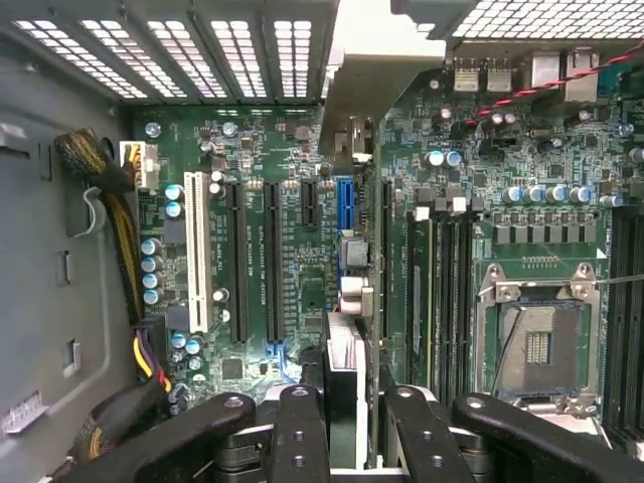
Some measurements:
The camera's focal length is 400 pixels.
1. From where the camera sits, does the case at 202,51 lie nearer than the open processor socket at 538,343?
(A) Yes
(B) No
(A) Yes
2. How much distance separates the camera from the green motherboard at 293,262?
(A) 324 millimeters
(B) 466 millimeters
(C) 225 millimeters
(C) 225 millimeters
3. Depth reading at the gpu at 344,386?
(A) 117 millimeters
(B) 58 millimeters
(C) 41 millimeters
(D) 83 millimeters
(A) 117 millimeters
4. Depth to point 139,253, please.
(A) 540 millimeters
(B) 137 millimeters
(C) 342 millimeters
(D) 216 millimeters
(D) 216 millimeters
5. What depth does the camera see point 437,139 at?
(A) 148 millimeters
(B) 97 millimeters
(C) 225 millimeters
(C) 225 millimeters
